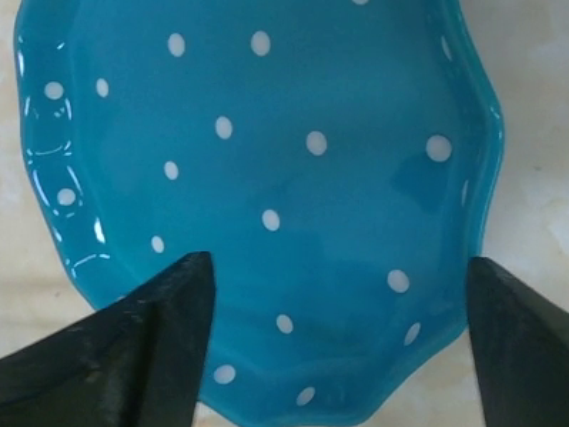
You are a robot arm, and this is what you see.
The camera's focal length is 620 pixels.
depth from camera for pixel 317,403 0.205 m.
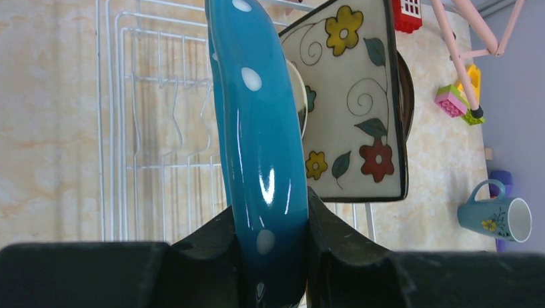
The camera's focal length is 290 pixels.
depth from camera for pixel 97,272 0.032 m.
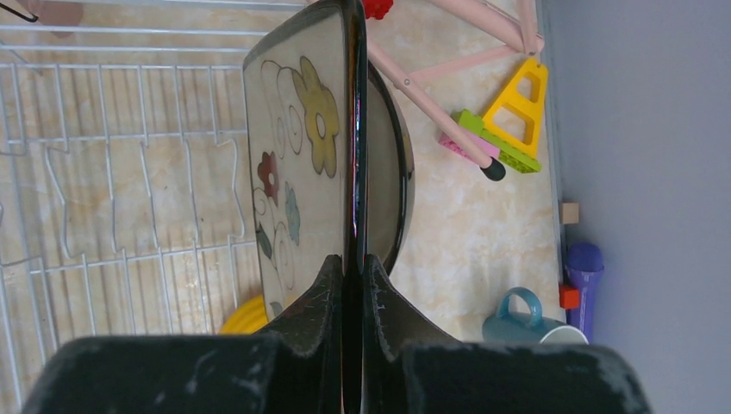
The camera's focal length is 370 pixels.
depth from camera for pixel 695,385 0.429 m.
